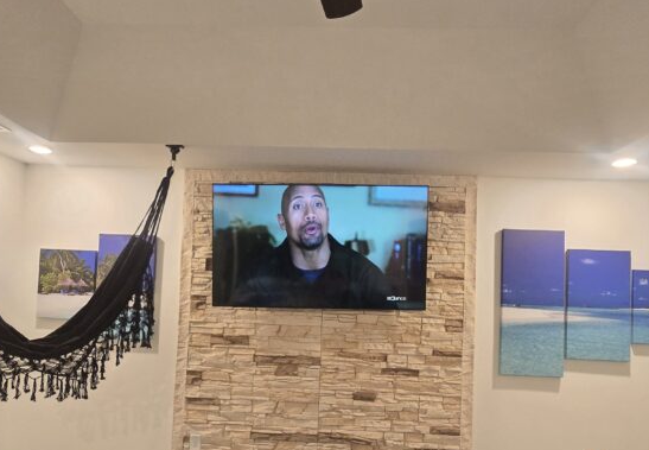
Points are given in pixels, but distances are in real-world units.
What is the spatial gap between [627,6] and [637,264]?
69.6 inches

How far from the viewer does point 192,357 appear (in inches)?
119

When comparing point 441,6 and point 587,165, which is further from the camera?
point 587,165

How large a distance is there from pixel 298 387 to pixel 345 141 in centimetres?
158

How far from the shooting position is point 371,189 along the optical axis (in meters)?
2.90

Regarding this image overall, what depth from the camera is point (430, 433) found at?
2.90 m

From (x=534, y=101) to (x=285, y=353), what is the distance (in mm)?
2017

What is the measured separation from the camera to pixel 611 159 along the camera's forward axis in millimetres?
2581

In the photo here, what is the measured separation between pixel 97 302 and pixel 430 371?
79.2 inches

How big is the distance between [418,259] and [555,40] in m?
1.34

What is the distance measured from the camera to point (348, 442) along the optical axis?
2.90 m

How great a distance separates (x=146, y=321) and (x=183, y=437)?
0.90m

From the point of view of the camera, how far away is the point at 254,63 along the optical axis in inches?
92.2

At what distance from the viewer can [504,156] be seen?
2.56m

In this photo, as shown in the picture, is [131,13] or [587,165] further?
[587,165]

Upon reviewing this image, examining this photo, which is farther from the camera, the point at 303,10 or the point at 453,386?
the point at 453,386

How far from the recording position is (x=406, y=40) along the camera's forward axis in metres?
2.30

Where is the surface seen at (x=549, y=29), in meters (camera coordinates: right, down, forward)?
(1.04, -0.90, 2.24)

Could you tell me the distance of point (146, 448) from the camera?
2988mm

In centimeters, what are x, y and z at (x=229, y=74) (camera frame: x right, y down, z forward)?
(-47, -74, 236)

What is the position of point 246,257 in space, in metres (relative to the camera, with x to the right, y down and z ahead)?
(-0.49, 0.20, 2.92)
